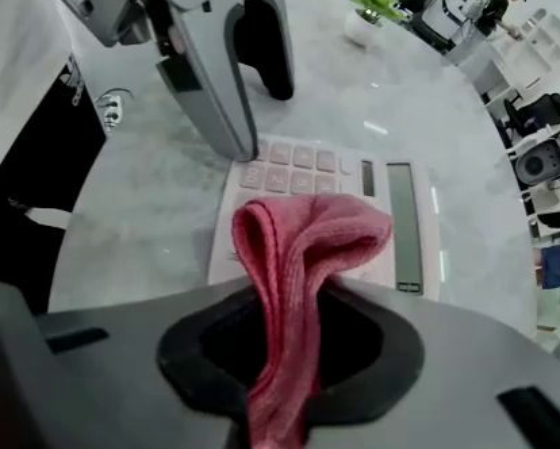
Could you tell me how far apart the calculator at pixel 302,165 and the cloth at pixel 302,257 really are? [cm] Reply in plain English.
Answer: The straight-line distance between the calculator at pixel 302,165 and the cloth at pixel 302,257 is 7.8 cm.
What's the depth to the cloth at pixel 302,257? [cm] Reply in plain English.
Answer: The photo places the cloth at pixel 302,257 at a depth of 8.9 cm.
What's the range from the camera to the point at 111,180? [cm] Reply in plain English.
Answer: The range from the camera to the point at 111,180 is 12.6 cm.
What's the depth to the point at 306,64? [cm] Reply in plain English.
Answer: The distance between the camera and the point at 306,64 comes out to 19.0 cm.
